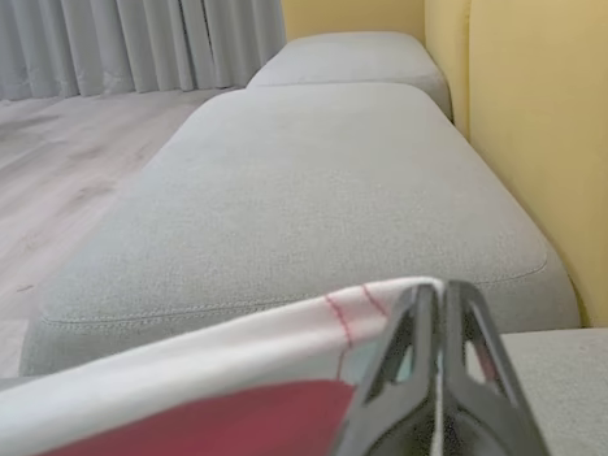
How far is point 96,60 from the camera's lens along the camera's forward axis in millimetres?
3821

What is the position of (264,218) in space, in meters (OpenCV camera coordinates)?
(-0.042, -0.010, 0.747)

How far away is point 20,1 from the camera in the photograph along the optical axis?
3.747 m

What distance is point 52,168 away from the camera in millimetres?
2490

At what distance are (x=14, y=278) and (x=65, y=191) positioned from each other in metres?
0.644

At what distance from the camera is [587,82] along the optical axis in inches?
24.68

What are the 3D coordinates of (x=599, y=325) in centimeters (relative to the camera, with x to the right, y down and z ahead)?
(30.4, 10.1, 61.9)

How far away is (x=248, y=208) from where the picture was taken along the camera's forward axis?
0.783m

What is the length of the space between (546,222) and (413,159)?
0.733ft

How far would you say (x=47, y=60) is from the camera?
12.613 feet

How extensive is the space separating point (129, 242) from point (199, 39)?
3171 mm

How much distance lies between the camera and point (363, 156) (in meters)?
0.944

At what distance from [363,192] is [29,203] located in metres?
1.600

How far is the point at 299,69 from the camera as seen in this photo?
76.84 inches

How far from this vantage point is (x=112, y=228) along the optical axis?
0.799m

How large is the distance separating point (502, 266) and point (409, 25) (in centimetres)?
226.5

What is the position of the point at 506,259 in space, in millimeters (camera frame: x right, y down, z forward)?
(209, 32, 644)

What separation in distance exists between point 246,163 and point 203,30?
9.697 feet
